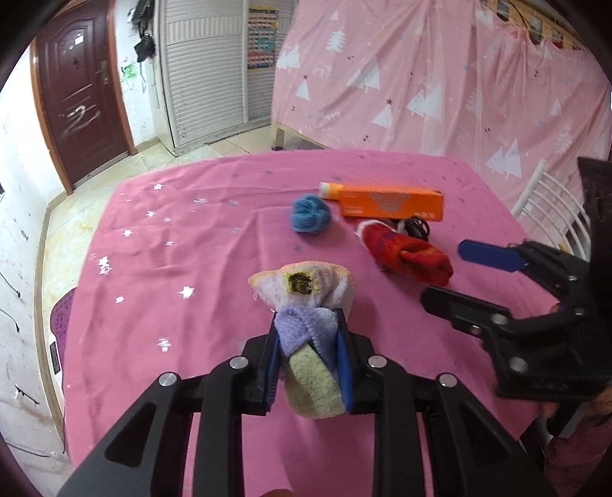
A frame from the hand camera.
(1) Please determine whether point x=283, y=242 is closer to the camera than point x=225, y=322. Return a boolean.
Solution: False
(2) Based on this photo, what's the distance between point x=283, y=242 and point x=249, y=90 in millimeters? Leave out the unit.
Solution: 2240
(3) Work out how far point x=186, y=423 is from point x=479, y=374. I need it in millimeters. Leave out the unit.
Solution: 187
(4) I want to know how far point x=186, y=423 is from the camera. I need it in millimeters. Leave out the unit.
Solution: 59
(5) Does point x=364, y=358 appear deeper in the image than point x=479, y=374? Return a boolean.
Solution: False
(6) What's the camera's distance to point x=249, y=90 in millimeters? Leave out the unit.
Solution: 1707
(7) What's the distance to point x=311, y=287 from the camera position in millimeters? Leave out the unit.
Solution: 116
(8) Quick check: how far is point x=311, y=287 from point x=225, y=322 in millimeters? Leave out the unit.
Solution: 68
